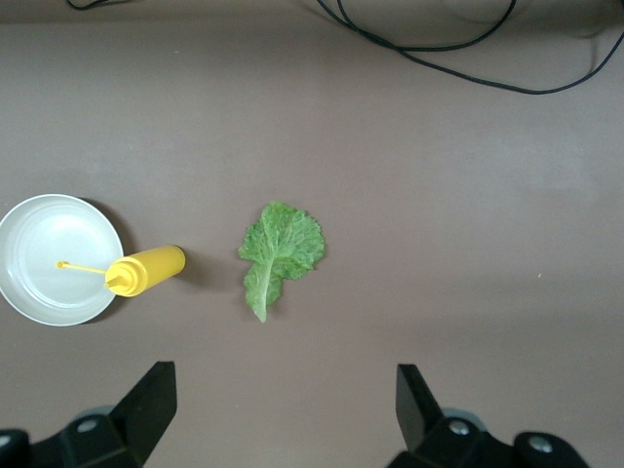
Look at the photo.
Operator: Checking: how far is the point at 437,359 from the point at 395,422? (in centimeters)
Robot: approximately 12.1 cm
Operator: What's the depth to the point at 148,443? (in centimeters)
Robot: approximately 12.6 cm
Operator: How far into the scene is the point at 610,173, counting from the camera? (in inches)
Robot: approximately 22.1 in
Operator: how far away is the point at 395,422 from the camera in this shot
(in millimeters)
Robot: approximately 593 mm
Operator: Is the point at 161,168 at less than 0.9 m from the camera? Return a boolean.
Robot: true
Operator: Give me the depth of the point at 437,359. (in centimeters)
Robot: approximately 58.5 cm
